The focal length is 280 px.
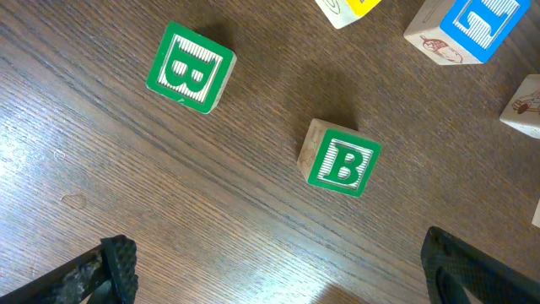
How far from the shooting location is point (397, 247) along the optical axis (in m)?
0.187

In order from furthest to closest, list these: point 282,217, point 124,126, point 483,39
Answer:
point 282,217 → point 124,126 → point 483,39

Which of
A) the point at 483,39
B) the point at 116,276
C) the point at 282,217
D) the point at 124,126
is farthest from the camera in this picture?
the point at 282,217

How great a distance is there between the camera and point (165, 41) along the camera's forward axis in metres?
0.117

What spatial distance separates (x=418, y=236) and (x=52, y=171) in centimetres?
23.4

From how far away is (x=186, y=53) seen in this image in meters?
0.119

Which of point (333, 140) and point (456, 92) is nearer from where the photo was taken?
point (333, 140)

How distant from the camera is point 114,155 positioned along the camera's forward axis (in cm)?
15.7

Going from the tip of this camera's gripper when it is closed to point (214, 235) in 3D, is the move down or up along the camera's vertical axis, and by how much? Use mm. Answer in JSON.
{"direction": "down", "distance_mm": 19}

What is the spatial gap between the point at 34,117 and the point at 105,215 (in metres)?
0.067

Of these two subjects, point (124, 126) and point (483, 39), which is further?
point (124, 126)

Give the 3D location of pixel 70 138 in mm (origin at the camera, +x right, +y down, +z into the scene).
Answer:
(-113, -8, 153)

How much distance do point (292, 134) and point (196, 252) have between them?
9.9 centimetres

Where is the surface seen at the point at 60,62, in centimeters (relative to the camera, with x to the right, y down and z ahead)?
(-11.0, -4.7, 14.2)

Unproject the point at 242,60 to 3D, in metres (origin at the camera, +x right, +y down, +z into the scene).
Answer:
(-0.015, -0.050, 0.148)

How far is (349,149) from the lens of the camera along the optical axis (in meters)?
0.134

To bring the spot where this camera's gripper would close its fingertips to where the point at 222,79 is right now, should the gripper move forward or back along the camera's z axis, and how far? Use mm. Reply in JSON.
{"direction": "forward", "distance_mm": 28}

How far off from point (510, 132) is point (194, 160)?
196 mm

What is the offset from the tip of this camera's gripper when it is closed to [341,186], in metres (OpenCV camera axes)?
(0.037, -0.017, 0.044)

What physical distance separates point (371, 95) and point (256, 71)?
0.067m

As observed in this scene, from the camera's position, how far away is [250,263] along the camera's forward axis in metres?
0.183

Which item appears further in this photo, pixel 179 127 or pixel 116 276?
pixel 179 127

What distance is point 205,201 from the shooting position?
169 mm

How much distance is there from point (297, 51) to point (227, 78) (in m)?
0.045

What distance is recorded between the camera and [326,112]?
159 mm

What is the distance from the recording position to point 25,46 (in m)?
0.139

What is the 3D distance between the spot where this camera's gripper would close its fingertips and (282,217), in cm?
8.1
